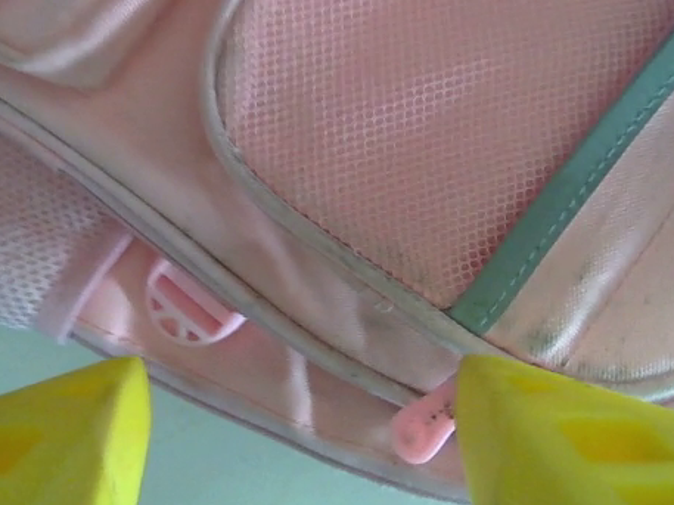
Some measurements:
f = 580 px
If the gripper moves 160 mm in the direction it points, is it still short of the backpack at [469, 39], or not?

no

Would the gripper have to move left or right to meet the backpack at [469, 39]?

From what I can see, right.

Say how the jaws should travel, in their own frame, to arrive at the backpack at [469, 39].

The gripper should go 39 mm to the right, 39 mm up and 67 mm forward.

